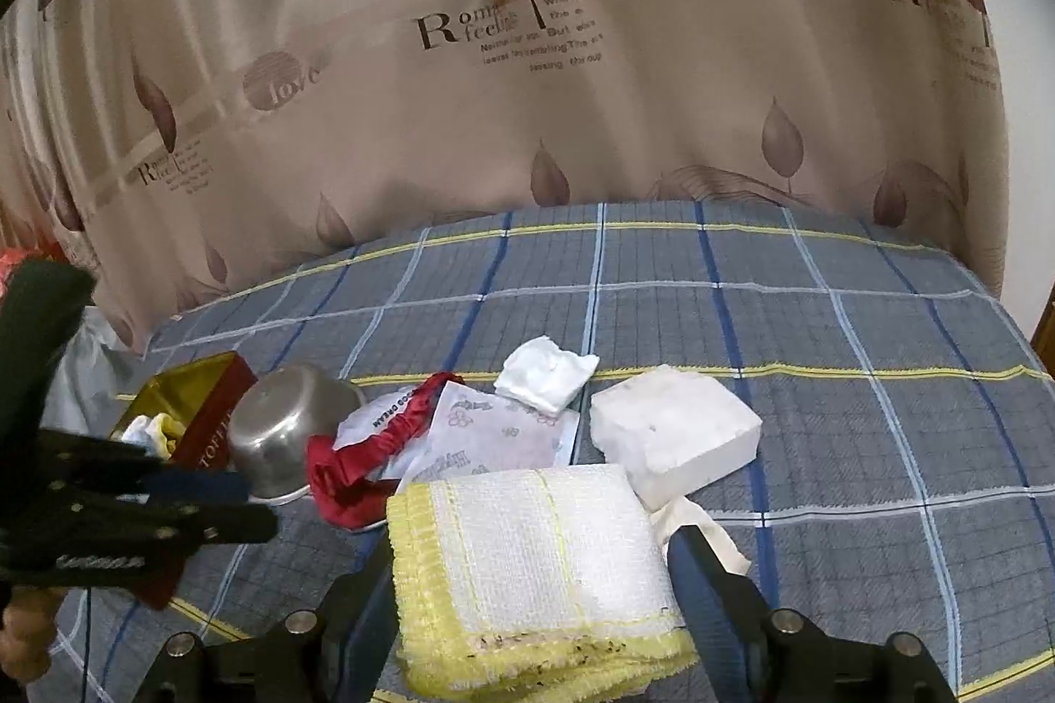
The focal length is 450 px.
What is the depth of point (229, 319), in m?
0.515
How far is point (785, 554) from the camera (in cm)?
18.5
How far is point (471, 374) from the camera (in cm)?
32.2
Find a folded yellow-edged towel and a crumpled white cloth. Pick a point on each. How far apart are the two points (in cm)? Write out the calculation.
Folded yellow-edged towel: at (539, 577), depth: about 10.1 cm
Crumpled white cloth: at (546, 369), depth: about 27.5 cm
Difference across the image: about 6.7 cm
Depth difference = 27.5 - 10.1 = 17.4 cm
Distance = sqrt(difference across the image^2 + depth difference^2) = sqrt(6.7^2 + 17.4^2) = 18.6 cm
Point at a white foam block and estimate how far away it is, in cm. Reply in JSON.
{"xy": [674, 431], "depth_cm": 21.2}
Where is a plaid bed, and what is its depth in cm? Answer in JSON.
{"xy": [874, 387], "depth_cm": 24.3}
